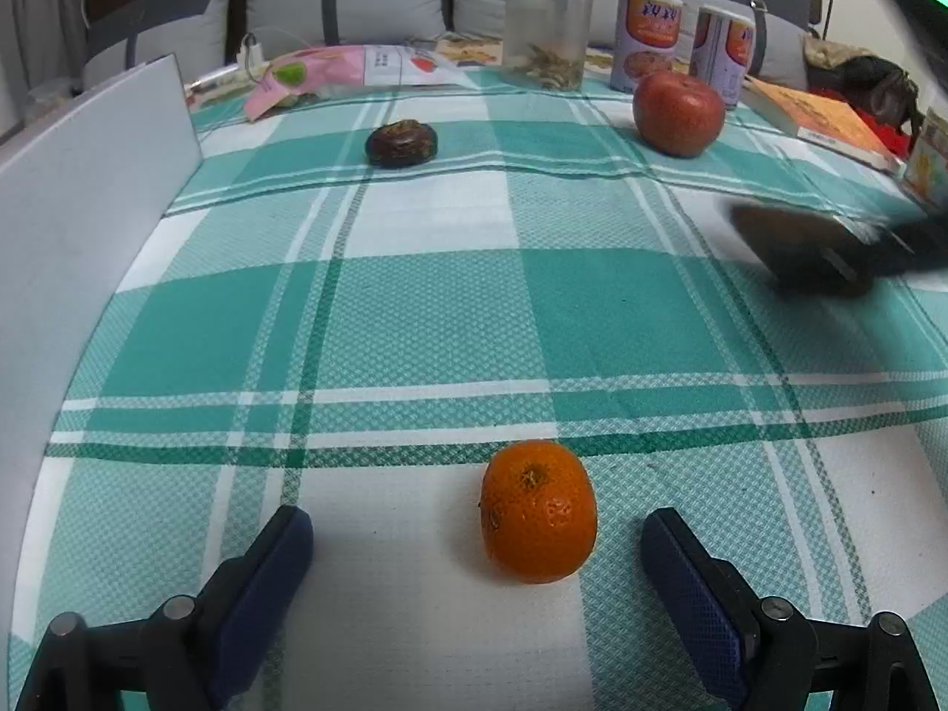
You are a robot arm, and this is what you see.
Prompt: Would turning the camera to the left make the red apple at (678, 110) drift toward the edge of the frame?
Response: yes

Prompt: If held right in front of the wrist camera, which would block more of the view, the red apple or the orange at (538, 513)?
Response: the red apple

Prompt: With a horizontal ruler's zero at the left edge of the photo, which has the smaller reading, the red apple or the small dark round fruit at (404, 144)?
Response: the small dark round fruit

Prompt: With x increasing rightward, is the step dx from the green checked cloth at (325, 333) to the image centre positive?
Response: yes

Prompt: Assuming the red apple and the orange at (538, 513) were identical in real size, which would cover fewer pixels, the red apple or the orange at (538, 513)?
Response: the red apple

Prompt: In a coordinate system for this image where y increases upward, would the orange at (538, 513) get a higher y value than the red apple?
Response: no

